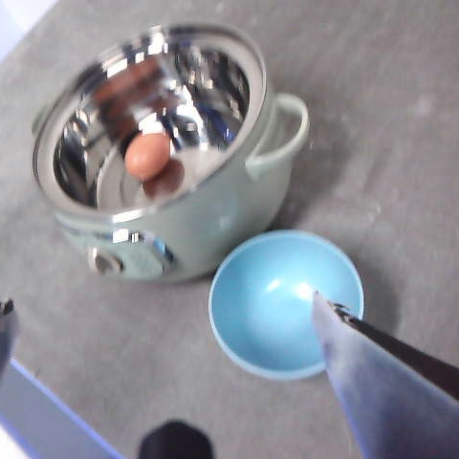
Robot, how far forward along the gripper's axis is the brown egg located at (x=147, y=153) from your fingertips? Answer: 329 millimetres
Exercise: find the lateral displacement from the fingertips to the brown egg located at (x=147, y=153). Answer: left by 21 millimetres
